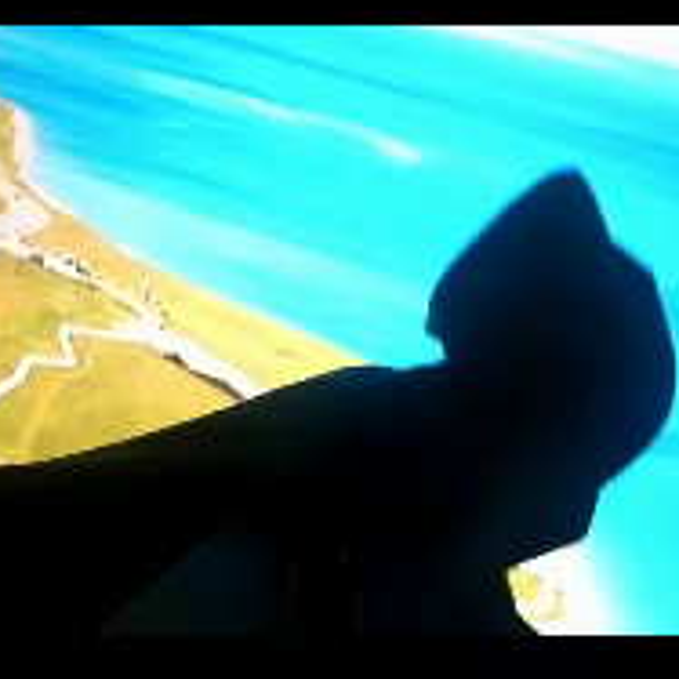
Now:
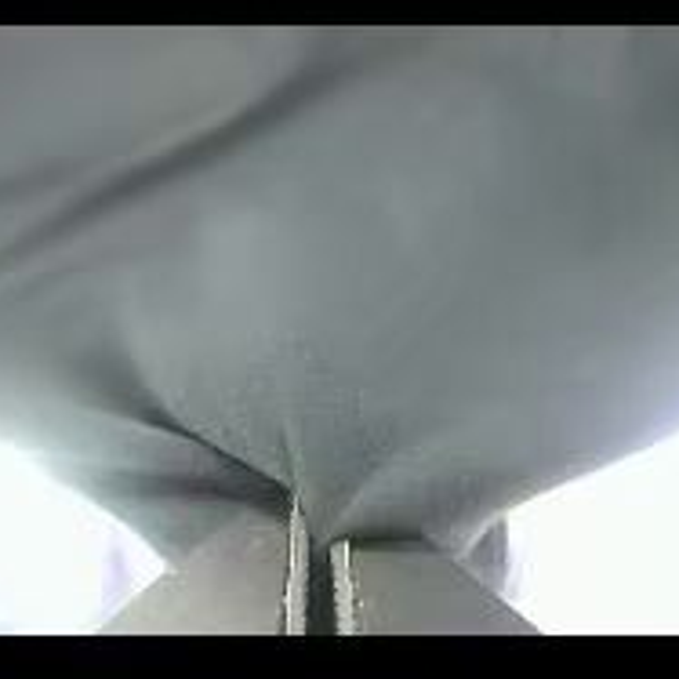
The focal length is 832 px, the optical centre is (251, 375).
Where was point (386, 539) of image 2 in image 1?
on the gripper
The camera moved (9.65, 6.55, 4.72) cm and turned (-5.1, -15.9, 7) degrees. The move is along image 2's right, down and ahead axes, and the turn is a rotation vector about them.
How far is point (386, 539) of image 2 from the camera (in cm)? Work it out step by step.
Match in image 1: it moves with the camera, so can't triangulate
Estimated depth ≈ 13.1 cm
